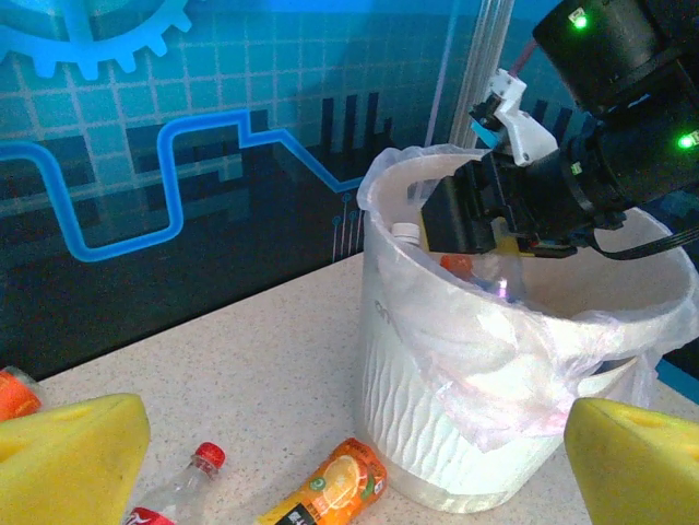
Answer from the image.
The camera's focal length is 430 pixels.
### In the photo, is the orange-labelled bottle at (332, 487) further right or further left than the red-capped bottle at (181, 487)?
[A] right
[B] left
A

### If the robot picked up the orange-labelled bottle at (332, 487), would it need to carry it left or right to reach the thin plastic liner at (513, 377)?
[A] right
[B] left
A

### Is the thin plastic liner at (513, 377) farther from the camera than the orange-labelled bottle at (332, 487)? Choose farther if so, closer if not.
[A] farther
[B] closer
B

